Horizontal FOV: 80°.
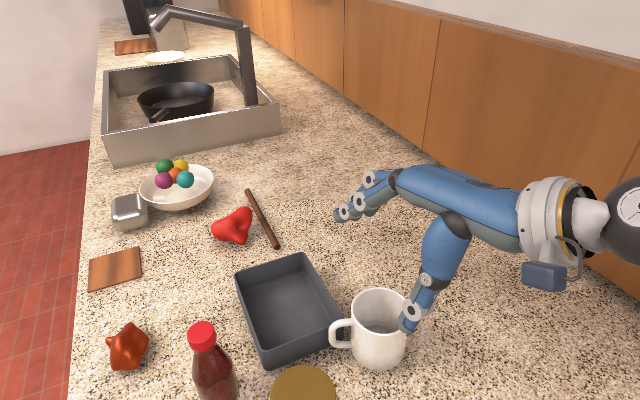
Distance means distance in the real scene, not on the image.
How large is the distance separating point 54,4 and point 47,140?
1073 mm

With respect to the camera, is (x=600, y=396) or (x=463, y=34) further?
(x=463, y=34)

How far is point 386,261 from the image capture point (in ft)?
2.599

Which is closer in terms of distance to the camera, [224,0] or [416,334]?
[416,334]

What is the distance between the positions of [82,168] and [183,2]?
5.024ft

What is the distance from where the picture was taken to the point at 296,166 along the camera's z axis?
1.114 meters

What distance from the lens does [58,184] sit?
2.753 m

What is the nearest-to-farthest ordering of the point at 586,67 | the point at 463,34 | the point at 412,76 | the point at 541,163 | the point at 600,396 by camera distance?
the point at 600,396
the point at 586,67
the point at 541,163
the point at 463,34
the point at 412,76

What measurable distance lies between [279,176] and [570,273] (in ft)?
2.339

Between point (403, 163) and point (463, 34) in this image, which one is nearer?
point (463, 34)

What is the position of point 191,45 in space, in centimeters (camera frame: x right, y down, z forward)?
(-76.9, -92.4, 230.3)

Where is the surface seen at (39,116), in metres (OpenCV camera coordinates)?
(-2.254, -0.671, 3.094)

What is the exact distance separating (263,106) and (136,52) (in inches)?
54.89

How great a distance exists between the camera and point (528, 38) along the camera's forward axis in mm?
742

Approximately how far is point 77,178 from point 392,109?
2571mm

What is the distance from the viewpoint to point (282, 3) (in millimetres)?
1833

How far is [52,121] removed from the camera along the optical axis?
10.335ft

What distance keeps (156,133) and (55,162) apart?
8.159 feet

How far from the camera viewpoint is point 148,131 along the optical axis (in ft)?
3.621

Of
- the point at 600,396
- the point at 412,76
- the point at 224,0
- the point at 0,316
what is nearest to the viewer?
the point at 600,396

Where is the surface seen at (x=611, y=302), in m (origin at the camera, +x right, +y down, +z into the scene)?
(0.526, 0.185, 0.695)

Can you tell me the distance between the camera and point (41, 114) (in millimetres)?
3093

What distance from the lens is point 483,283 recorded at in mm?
738
